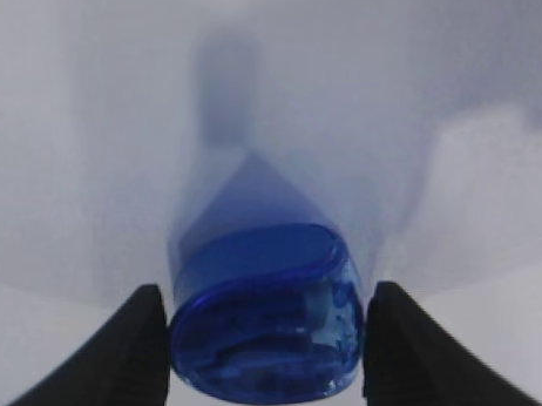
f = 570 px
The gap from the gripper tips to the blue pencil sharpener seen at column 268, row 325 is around 1 cm.
